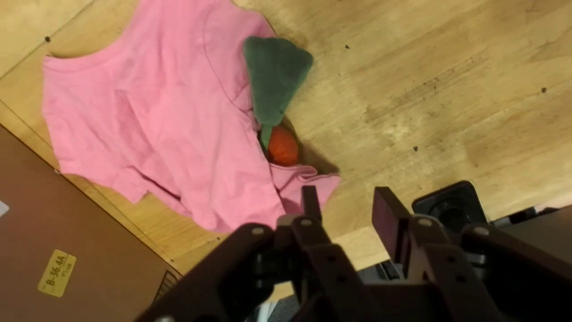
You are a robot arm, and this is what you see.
Prompt: Find the distance between the can located at [118, 158] and the camera.
Response: There isn't a can in this view.

Prompt: At which pixel can you see the plushie, and how far away, in cm?
Response: [271, 100], 29.6 cm

Prompt: At which pixel can you see a pink shirt, and how far away, in cm?
Response: [178, 121], 34.3 cm

